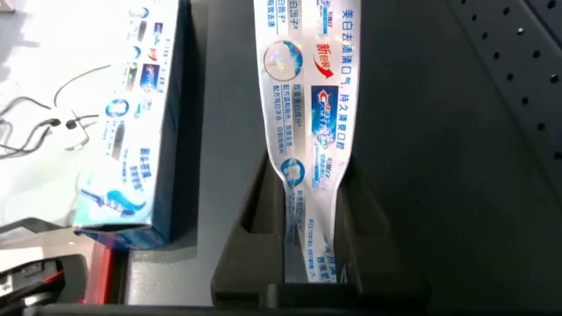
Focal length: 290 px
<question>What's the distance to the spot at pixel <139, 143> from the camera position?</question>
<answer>It's 139 millimeters away.</answer>
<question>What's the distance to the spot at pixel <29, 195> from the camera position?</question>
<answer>It's 988 millimeters away.</answer>
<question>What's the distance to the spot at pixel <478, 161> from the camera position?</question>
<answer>It's 209 millimeters away.</answer>
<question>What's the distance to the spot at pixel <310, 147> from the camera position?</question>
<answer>It's 95 millimeters away.</answer>
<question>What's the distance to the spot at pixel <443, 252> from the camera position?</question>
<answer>It's 178 millimeters away.</answer>
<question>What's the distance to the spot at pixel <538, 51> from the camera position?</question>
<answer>It's 213 millimeters away.</answer>
